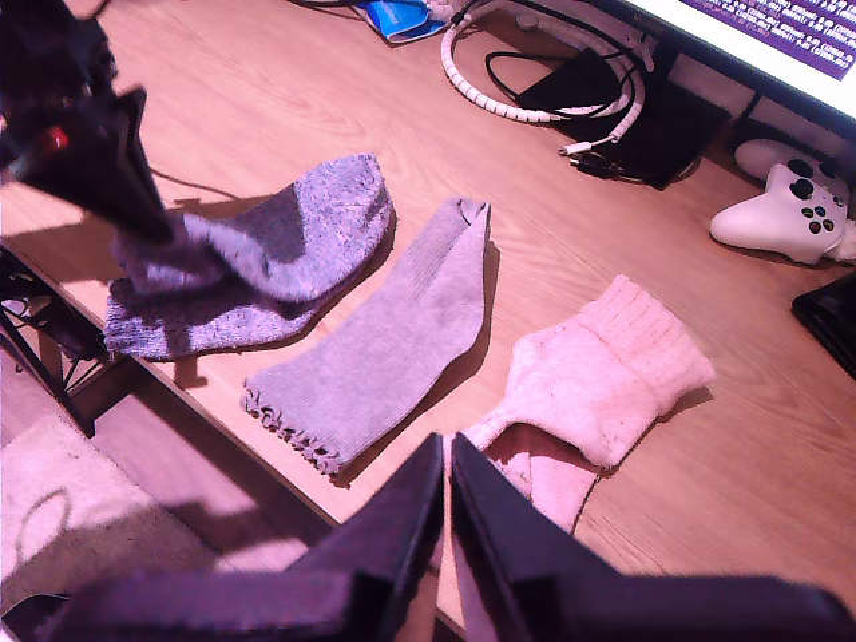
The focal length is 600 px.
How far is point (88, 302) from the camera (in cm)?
42.5
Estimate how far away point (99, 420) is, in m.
1.071
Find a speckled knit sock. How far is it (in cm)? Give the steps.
Pixel: (245, 280)
Endpoints: (106, 320), (389, 221)
Apparent span = sqrt((389 - 106)^2 + (320 - 221)^2) = 300 px
True span: about 21.5 cm
Depth = focal length * true span / apparent span = 600 * 21.5 / 300 = 43.0 cm
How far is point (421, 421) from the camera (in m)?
0.409
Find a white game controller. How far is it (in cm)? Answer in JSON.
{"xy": [797, 221], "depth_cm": 53.0}
